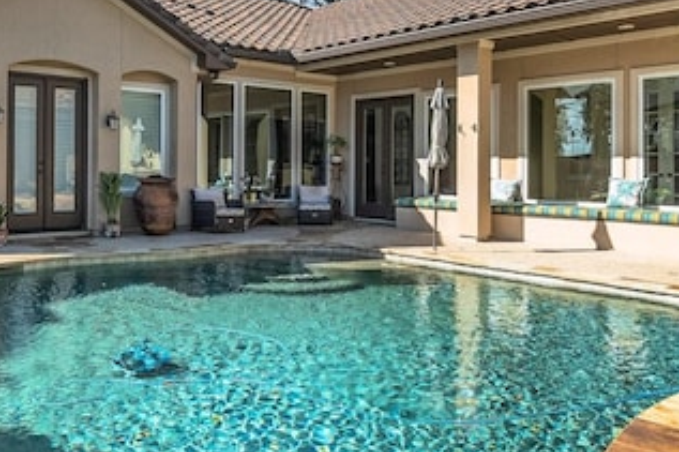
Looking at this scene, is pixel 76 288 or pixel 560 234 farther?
pixel 560 234

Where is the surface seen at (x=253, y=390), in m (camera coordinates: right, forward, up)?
(-0.60, 4.87, -1.11)

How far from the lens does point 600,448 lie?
3999 millimetres

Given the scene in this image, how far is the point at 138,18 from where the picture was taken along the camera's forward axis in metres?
12.0

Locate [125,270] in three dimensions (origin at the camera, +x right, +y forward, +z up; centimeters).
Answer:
(-289, 926, -59)

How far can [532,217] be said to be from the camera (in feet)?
38.4

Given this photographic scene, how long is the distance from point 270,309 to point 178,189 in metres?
6.14

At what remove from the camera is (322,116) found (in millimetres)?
15576

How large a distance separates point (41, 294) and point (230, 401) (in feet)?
13.3

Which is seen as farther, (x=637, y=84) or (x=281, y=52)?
(x=281, y=52)

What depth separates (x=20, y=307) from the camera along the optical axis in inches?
280

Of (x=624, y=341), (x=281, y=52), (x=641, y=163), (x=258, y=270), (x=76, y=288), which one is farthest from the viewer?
(x=281, y=52)

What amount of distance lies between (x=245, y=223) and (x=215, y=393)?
8665 mm

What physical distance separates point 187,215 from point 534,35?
22.4ft

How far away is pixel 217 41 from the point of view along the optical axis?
1325cm

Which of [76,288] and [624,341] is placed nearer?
[624,341]

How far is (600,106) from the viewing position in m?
11.8

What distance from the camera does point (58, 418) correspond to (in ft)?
14.1

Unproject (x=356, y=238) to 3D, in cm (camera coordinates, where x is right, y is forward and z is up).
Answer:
(27, 1227, -19)

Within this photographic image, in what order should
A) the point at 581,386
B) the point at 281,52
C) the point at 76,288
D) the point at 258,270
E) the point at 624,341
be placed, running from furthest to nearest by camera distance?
the point at 281,52, the point at 258,270, the point at 76,288, the point at 624,341, the point at 581,386

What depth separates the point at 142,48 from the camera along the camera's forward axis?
12.1 m

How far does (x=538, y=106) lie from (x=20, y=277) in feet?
29.6

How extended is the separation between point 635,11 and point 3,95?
945cm
